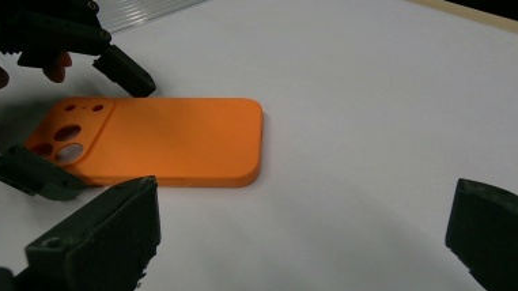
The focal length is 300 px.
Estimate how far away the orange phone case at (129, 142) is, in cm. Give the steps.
Actual span: about 15.2 cm
Endpoints: (26, 142), (260, 142)
Span in pixels = 260 - 26 = 234 px
Depth = focal length * actual span / span in pixels = 300 * 15.2 / 234 = 19.5 cm
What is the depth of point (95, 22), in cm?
20.9
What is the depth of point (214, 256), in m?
0.154
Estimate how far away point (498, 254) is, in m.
0.072
